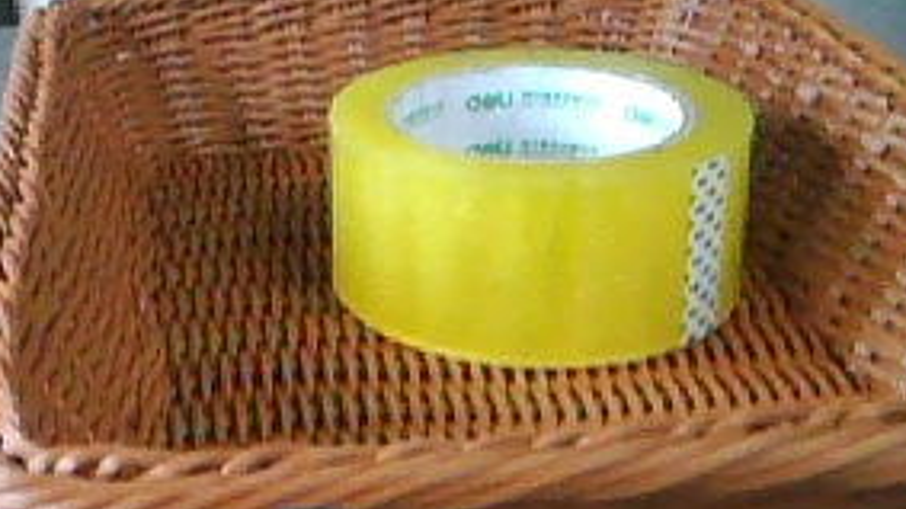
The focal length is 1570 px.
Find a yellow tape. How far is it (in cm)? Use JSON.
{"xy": [533, 200], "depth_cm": 37.4}
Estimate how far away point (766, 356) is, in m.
0.393
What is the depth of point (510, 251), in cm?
38.0
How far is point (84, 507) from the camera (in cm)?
23.4
